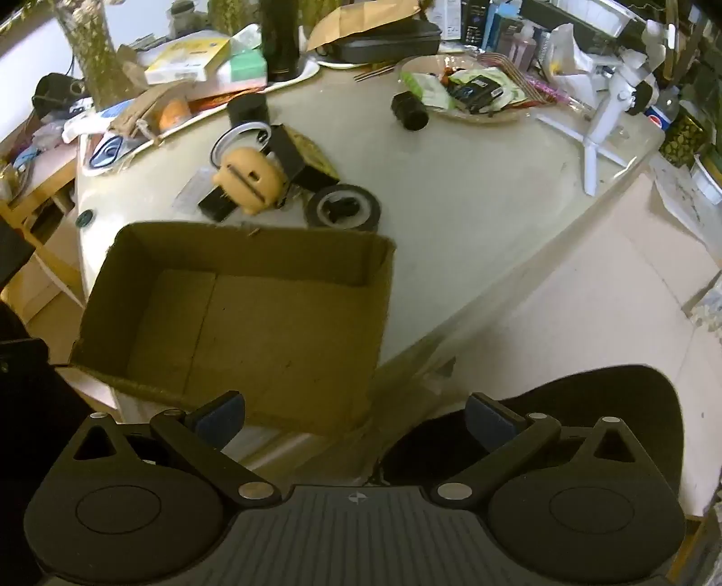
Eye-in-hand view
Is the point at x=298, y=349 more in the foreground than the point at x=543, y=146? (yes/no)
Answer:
yes
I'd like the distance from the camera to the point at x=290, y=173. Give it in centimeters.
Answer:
about 30.7 centimeters
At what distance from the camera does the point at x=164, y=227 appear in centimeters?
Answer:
about 24.1 centimeters
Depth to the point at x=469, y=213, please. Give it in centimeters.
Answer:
about 35.3 centimeters
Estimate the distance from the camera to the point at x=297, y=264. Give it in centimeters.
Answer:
about 27.6 centimeters
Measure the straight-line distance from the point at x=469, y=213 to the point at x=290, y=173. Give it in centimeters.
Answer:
about 19.7 centimeters
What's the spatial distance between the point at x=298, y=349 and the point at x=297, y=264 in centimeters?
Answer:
about 7.0 centimeters
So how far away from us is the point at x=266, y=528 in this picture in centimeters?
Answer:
about 4.6 centimeters
